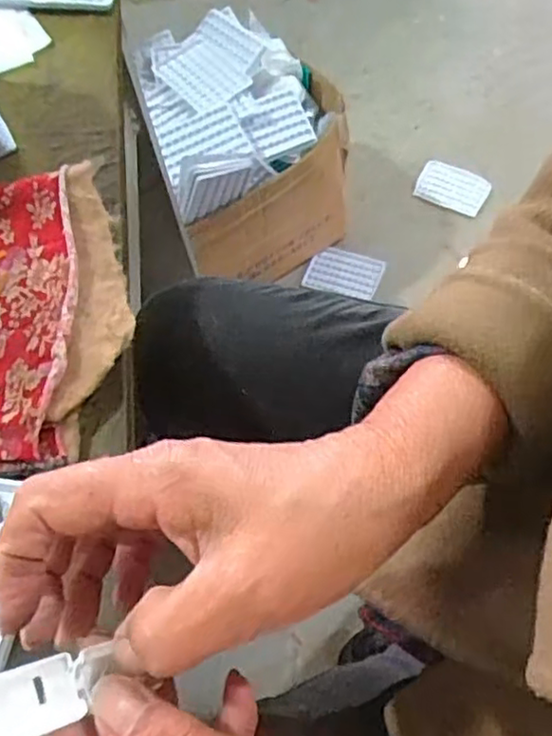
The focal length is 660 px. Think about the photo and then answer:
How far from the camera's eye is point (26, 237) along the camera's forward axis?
36.5cm

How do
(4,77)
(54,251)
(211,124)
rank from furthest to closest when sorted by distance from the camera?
(211,124) → (4,77) → (54,251)

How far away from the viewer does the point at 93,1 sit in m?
0.461

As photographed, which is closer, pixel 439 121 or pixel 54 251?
pixel 54 251

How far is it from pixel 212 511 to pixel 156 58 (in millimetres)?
928

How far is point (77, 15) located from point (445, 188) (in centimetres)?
89.9

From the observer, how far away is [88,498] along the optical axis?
20.7 centimetres

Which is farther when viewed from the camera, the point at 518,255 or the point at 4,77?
the point at 4,77

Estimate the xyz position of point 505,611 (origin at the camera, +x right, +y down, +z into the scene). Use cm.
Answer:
(10.5, 11.1, 31.0)

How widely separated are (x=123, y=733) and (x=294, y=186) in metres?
0.848

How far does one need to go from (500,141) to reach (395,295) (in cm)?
44.1

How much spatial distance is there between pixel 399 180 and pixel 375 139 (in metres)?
0.116

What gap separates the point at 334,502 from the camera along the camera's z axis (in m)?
0.209

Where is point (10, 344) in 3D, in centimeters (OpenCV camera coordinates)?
(-13.7, -1.2, 33.9)

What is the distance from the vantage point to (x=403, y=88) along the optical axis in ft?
4.399

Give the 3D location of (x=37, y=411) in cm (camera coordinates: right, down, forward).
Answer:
(-11.7, 2.1, 32.3)

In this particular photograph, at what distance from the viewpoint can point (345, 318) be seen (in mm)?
414

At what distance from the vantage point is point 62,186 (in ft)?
1.220

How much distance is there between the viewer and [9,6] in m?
0.466

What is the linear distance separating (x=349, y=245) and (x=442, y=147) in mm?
325

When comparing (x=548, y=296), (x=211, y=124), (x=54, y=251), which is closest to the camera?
(x=548, y=296)

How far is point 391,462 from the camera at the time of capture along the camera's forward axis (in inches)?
8.70

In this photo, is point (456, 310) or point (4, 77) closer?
point (456, 310)
